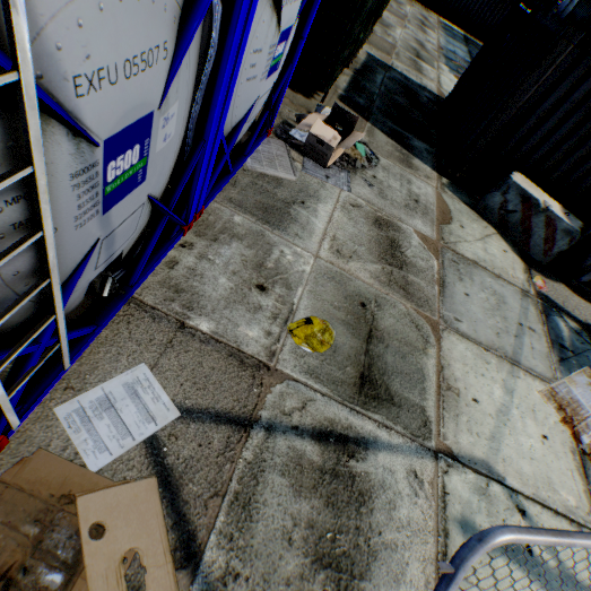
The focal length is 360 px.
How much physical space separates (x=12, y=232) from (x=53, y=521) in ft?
6.11

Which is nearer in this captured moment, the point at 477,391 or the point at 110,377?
the point at 110,377

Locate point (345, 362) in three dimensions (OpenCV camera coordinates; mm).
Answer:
(538, 743, 3989)

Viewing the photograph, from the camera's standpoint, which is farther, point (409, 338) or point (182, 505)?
point (409, 338)

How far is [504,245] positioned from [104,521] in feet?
26.2

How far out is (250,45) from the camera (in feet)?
11.5

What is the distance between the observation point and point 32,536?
2.11m

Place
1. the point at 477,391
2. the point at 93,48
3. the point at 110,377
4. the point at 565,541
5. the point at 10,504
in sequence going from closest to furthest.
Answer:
the point at 93,48
the point at 565,541
the point at 10,504
the point at 110,377
the point at 477,391

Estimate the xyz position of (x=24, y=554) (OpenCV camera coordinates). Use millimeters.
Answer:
(-1635, 1561, 2044)

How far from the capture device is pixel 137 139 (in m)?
2.08

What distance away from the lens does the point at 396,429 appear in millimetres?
3723

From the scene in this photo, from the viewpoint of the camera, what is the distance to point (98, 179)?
6.21 feet

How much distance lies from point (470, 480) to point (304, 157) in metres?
5.31

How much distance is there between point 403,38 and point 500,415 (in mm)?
17360

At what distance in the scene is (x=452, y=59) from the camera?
709 inches

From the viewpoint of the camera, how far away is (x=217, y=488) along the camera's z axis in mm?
2700

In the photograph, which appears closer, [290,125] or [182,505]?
[182,505]

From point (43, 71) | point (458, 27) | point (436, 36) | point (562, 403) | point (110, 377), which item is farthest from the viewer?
point (458, 27)

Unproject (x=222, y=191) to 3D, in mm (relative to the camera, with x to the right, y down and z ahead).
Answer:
(-1005, -1397, 4902)

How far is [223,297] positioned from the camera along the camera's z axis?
12.6ft

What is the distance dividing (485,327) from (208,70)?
492 cm

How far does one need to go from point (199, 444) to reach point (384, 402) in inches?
79.2

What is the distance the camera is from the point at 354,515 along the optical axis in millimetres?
3014
